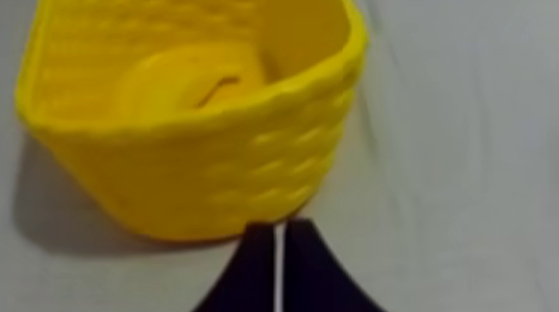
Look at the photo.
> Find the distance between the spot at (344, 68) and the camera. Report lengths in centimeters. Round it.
28
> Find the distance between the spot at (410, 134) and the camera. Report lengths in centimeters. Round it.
42
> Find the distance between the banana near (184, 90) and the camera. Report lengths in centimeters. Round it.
44
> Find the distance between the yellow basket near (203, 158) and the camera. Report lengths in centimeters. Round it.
28
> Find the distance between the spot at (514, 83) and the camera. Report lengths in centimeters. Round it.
45
